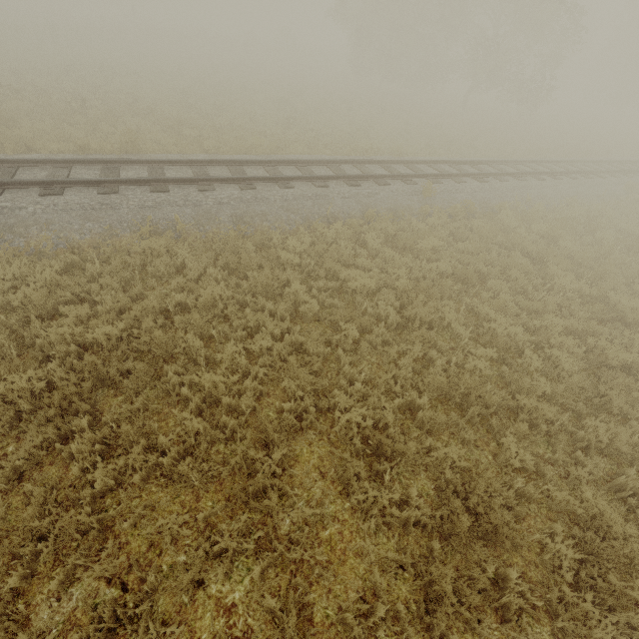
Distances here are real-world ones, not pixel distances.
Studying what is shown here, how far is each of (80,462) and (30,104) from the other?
17652mm

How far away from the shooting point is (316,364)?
520 cm

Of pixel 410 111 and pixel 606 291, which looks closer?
pixel 606 291

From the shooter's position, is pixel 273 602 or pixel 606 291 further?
pixel 606 291

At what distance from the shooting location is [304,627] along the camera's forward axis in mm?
3350

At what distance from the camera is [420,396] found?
546 cm

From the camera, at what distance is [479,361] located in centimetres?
581

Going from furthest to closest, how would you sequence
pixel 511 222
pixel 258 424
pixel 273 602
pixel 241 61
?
1. pixel 241 61
2. pixel 511 222
3. pixel 258 424
4. pixel 273 602

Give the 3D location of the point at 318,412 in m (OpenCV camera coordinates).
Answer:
(-0.02, 1.52, 5.21)

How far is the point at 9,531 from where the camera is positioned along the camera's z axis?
3.62 meters

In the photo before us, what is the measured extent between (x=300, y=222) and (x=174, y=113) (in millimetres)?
11902

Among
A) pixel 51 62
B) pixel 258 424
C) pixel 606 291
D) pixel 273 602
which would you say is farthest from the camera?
pixel 51 62

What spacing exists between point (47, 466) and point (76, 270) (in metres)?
4.44

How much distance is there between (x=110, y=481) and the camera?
3.78m

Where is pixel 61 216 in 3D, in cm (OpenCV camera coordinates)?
(-610, -244, 755)

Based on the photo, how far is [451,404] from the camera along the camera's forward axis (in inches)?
215

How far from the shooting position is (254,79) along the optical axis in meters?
27.4

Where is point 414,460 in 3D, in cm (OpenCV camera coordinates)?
(137, 202, 457)

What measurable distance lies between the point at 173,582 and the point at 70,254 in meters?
6.94

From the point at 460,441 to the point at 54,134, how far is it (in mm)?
16002

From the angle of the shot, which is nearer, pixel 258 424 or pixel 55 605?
pixel 55 605

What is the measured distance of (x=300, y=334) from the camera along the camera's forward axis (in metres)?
6.45
